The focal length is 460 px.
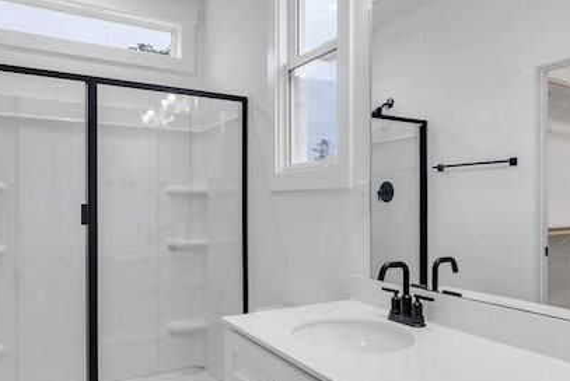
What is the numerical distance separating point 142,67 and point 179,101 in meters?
0.83

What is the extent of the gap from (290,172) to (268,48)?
71 centimetres

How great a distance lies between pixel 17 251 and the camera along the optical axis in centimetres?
264

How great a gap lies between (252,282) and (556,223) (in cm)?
197

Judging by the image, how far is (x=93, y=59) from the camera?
3387 mm

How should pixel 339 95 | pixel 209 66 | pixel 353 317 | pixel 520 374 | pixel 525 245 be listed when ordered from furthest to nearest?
pixel 209 66 > pixel 339 95 > pixel 353 317 > pixel 525 245 > pixel 520 374

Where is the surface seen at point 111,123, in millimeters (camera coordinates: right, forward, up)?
(-960, 2710, 369)

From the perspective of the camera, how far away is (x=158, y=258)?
2921mm

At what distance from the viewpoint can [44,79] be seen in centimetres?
255

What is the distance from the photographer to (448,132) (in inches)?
58.1

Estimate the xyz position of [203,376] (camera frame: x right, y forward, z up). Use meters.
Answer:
(-0.52, 3.00, -1.20)

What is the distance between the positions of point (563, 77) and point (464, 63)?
35 centimetres

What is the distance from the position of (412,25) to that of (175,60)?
7.91 feet

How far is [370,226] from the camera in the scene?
1.84 meters

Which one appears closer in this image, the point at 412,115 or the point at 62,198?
the point at 412,115

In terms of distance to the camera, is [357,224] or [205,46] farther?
[205,46]

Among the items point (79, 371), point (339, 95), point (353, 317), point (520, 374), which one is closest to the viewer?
point (520, 374)

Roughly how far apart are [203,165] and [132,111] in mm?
516

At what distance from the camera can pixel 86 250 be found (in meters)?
2.61

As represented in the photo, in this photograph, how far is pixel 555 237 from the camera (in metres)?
1.18

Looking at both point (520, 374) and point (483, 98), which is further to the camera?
point (483, 98)

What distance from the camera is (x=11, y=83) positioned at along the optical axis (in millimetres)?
2519

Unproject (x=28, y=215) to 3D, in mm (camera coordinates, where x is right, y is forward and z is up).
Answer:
(-1373, 2642, -136)
